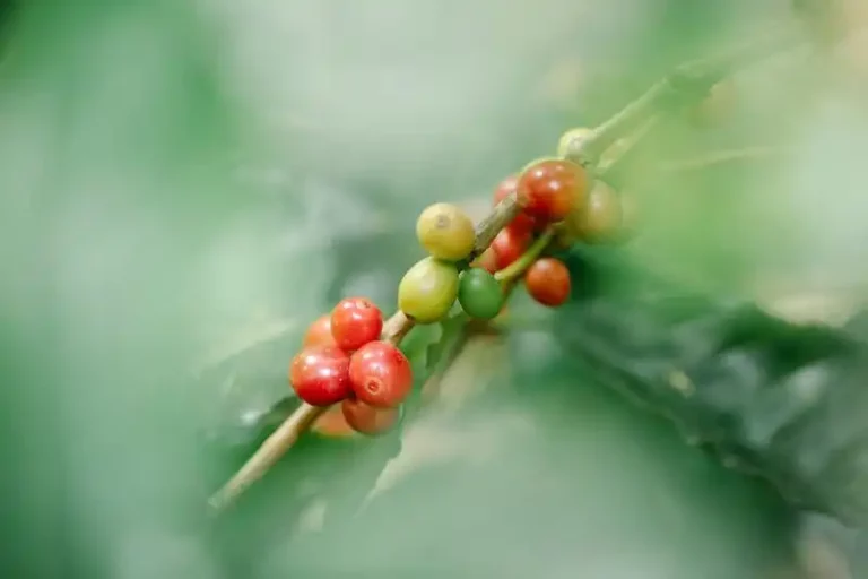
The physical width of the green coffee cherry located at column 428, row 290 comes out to one centimetre.
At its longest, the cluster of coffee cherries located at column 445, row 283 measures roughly eight centimetres.
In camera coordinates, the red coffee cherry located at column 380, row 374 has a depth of thirty centimetres.
